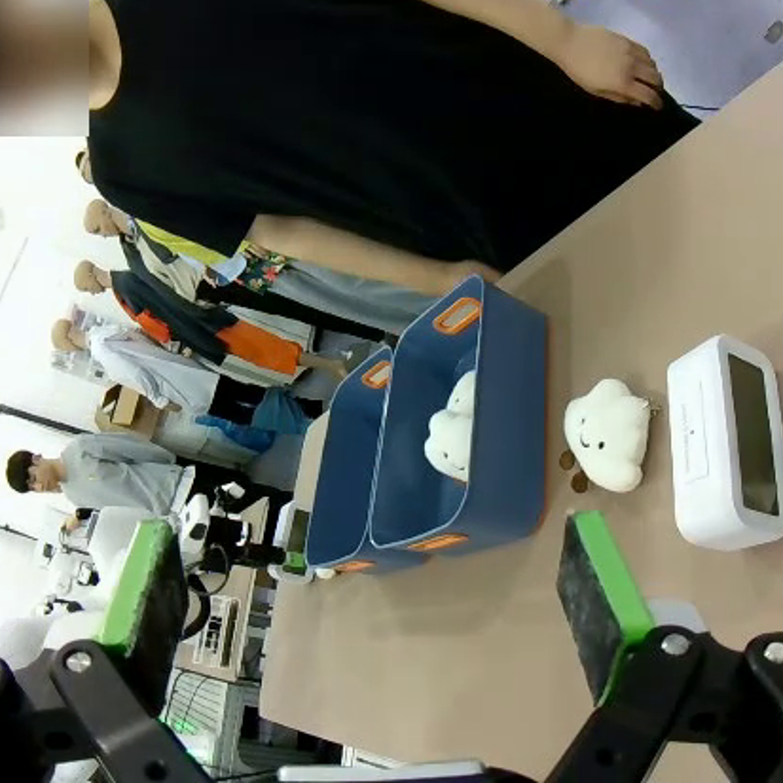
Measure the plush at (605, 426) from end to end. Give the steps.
Physical size ~ 9.1 cm
Edge pixels: (597, 485), (612, 380)
Size in pixels = sqrt((612 - 597)**2 + (485 - 380)**2) = 106 px
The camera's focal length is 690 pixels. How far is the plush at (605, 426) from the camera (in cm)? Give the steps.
Depth = focal length * physical size / size in pixels = 690 * 9.1 / 106 = 59.2 cm
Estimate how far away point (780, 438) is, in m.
0.428
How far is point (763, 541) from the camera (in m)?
0.402
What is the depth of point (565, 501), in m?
0.621
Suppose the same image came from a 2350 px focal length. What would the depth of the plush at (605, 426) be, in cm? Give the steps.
Depth = focal length * physical size / size in pixels = 2350 * 9.1 / 106 = 201.7 cm
